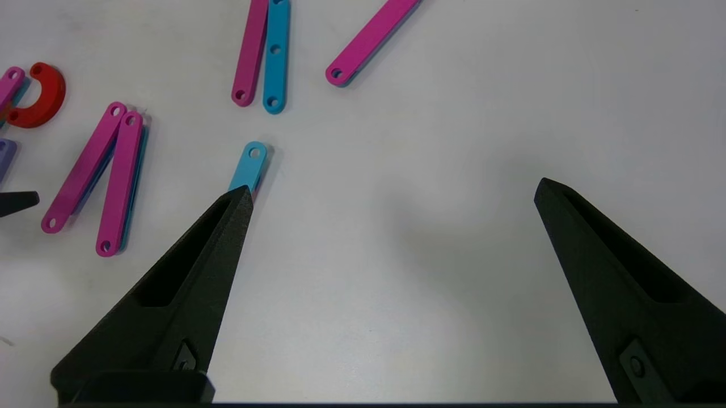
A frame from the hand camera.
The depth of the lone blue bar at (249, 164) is 0.30m.
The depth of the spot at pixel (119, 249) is 0.31m.
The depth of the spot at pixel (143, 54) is 0.35m.
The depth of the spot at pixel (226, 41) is 0.34m.
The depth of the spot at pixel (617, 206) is 0.26m.
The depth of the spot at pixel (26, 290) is 0.32m.
